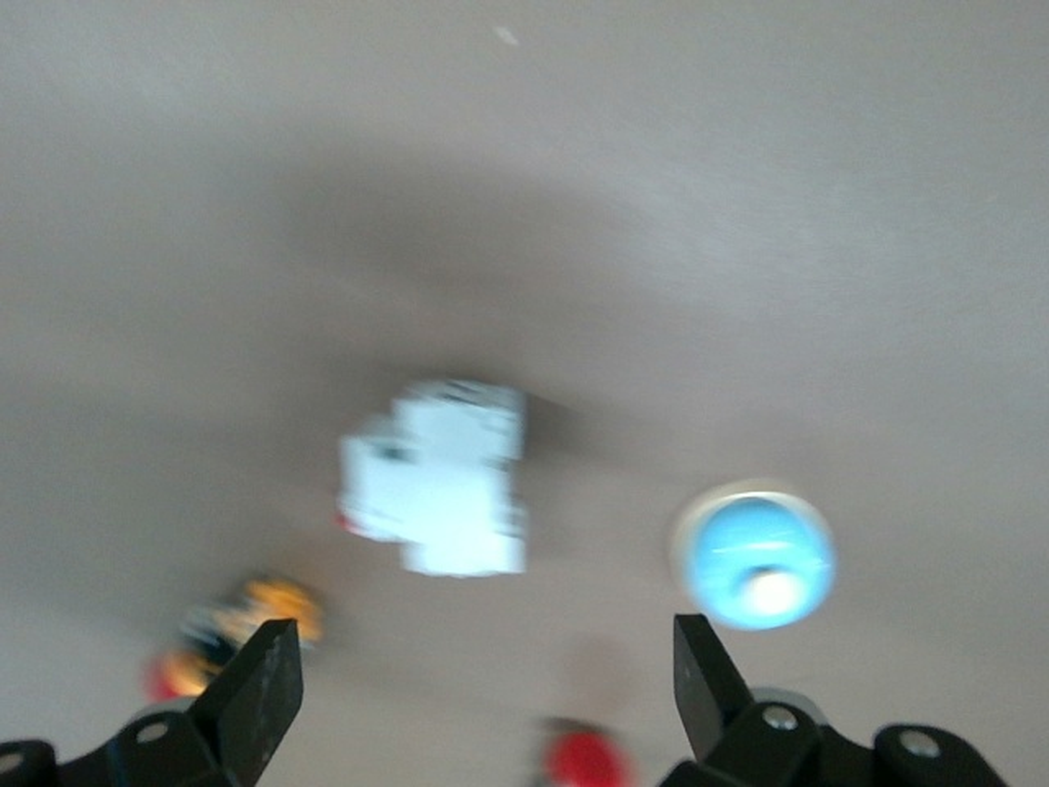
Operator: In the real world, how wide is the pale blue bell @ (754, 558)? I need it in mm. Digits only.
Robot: 75
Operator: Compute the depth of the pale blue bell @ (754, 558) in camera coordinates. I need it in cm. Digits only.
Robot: 26.3
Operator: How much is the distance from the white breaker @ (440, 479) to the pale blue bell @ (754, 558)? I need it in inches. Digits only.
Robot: 5.3
